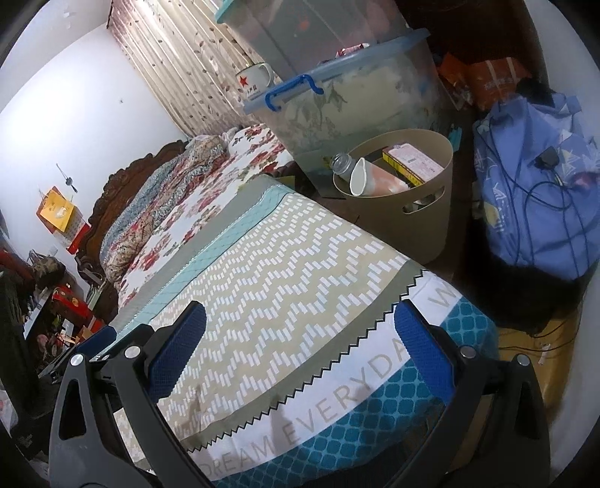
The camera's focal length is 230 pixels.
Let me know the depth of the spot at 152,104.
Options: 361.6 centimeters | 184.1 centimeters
184.1 centimeters

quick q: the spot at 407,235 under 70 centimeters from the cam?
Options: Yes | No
Yes

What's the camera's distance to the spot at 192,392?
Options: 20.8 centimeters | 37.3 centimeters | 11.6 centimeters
20.8 centimeters

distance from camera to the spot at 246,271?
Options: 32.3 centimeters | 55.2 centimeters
32.3 centimeters

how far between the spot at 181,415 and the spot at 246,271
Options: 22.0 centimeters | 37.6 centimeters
22.0 centimeters

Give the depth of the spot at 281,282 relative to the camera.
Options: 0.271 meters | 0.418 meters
0.271 meters

